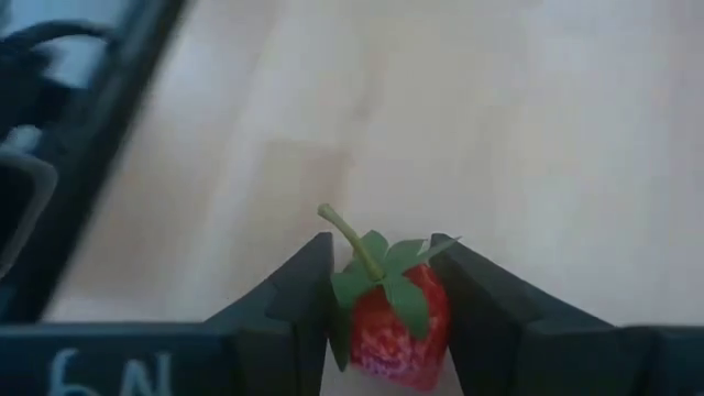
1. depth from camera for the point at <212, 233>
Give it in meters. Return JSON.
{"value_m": 0.127}
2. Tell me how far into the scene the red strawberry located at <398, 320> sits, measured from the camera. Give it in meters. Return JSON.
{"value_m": 0.092}
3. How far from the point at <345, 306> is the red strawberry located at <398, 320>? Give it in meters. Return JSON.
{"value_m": 0.015}
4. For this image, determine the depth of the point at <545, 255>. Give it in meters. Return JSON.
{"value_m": 0.108}
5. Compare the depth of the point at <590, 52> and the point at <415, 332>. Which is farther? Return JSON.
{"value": "point at <590, 52>"}
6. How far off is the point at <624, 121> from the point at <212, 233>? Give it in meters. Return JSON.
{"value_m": 0.144}
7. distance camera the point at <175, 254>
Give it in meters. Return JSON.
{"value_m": 0.127}
